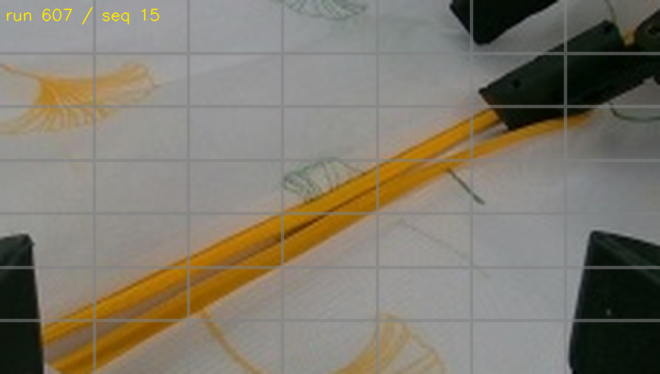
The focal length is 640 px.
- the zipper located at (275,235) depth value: 16.8 cm.
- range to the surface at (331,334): 15.0 cm.
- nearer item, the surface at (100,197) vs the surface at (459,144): The surface at (100,197).
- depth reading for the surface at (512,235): 18.1 cm.
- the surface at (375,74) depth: 22.3 cm.
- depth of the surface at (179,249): 15.9 cm.
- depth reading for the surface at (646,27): 19.7 cm.
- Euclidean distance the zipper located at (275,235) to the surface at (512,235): 6.5 cm.
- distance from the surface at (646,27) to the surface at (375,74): 7.9 cm.
